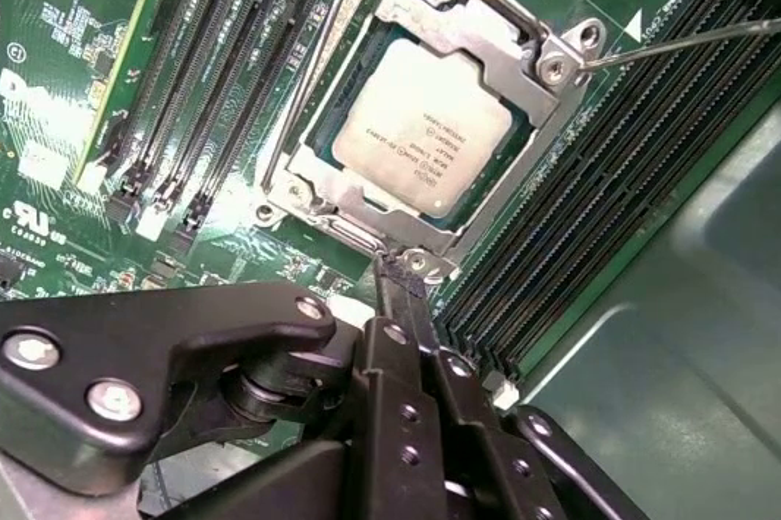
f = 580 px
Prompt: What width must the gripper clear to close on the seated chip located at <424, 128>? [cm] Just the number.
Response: 4.3

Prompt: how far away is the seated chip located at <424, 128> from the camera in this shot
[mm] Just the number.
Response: 169

